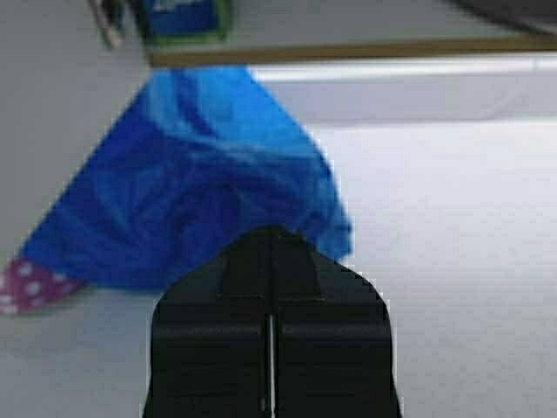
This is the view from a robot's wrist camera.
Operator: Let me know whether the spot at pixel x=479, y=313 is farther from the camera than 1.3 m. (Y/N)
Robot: N
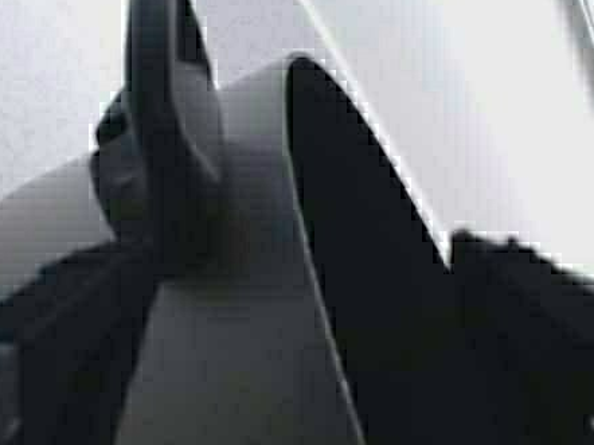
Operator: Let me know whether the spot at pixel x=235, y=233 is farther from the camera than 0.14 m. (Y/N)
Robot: Y
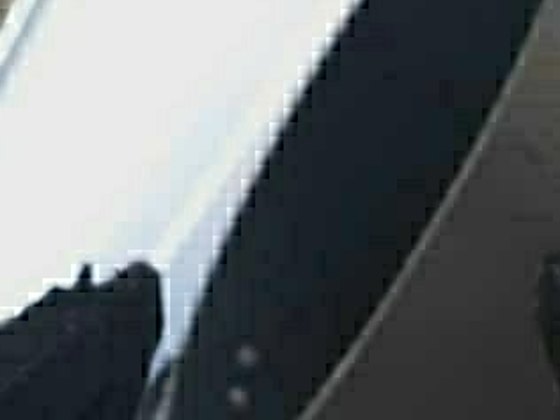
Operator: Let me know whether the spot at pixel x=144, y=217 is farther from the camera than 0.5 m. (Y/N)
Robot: Y
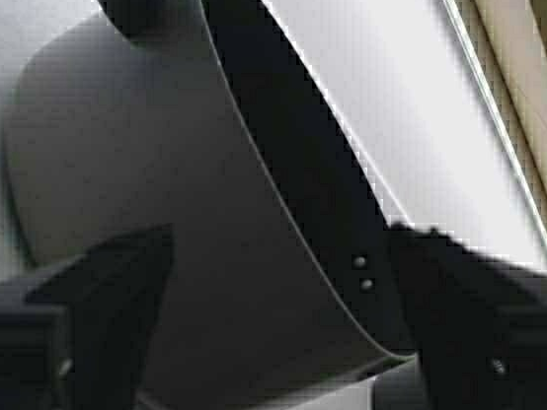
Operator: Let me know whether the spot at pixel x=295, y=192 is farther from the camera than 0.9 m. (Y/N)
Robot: N
